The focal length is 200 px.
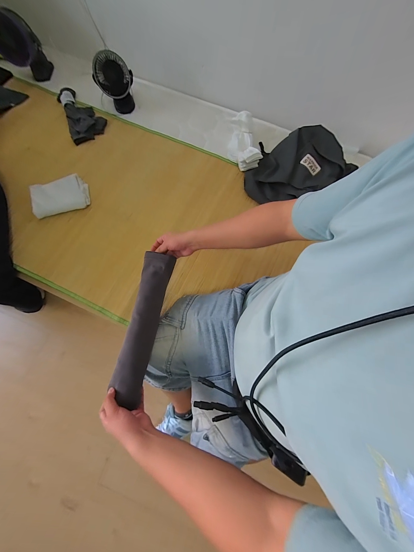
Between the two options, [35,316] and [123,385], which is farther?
[35,316]

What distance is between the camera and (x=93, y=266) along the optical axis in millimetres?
698

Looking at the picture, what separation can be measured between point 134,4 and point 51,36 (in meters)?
0.605

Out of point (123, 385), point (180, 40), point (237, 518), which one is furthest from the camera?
point (180, 40)

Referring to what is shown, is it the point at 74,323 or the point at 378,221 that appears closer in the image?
the point at 378,221

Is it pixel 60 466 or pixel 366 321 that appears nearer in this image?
pixel 366 321

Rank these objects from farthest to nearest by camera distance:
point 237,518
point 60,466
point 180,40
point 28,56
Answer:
point 28,56 > point 60,466 > point 180,40 > point 237,518

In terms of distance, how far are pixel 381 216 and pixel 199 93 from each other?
3.572 ft

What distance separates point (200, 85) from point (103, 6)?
1.346ft

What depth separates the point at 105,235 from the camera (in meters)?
0.703

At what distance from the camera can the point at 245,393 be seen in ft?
1.117

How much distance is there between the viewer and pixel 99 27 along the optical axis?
2.630ft

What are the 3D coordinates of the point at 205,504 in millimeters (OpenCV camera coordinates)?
(-2, 317, 273)

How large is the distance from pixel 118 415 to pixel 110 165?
0.870 m

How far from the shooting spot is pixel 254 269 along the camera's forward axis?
2.320 feet

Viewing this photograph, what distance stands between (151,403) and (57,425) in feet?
1.291

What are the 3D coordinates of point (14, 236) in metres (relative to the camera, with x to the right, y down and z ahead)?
(-0.713, -0.147, 0.728)

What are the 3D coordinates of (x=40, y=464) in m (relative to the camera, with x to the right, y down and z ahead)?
(-0.683, 0.774, 0.809)

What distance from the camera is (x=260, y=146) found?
0.871 meters

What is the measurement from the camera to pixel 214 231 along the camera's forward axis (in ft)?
1.526

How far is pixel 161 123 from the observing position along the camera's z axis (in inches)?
36.69

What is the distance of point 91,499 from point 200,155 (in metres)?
1.462

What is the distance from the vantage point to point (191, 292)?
0.667m
